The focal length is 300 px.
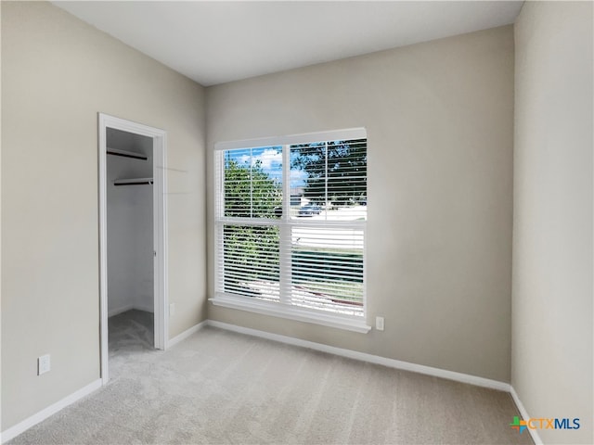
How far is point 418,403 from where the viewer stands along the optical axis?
6.89 ft

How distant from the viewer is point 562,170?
1452 mm

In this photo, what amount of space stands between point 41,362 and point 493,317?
3.15 meters

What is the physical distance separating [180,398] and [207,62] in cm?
282

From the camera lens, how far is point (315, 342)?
9.59 feet

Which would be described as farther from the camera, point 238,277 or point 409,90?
point 238,277

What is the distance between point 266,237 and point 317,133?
3.84 ft

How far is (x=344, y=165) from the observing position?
2771 millimetres

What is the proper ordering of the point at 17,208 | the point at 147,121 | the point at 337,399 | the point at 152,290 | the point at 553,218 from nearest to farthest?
the point at 553,218 → the point at 17,208 → the point at 337,399 → the point at 147,121 → the point at 152,290

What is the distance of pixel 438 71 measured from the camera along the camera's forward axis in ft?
7.82

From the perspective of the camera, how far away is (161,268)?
116 inches

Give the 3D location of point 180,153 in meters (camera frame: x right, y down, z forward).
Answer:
(-1.19, -0.70, 3.09)

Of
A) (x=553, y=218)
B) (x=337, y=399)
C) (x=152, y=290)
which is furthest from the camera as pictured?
(x=152, y=290)

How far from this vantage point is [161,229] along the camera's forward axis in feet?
9.61

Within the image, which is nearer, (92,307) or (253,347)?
(92,307)

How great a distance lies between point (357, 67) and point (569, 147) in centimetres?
178

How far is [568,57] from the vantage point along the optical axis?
4.56ft

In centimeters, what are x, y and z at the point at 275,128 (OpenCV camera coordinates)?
(-22, -94, 303)

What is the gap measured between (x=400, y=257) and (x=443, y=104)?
1262 millimetres

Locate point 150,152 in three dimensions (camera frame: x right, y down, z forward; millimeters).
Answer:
(-1898, -910, 3938)

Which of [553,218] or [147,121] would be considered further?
[147,121]

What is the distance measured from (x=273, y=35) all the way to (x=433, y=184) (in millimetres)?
1718

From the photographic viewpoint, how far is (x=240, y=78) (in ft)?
10.4
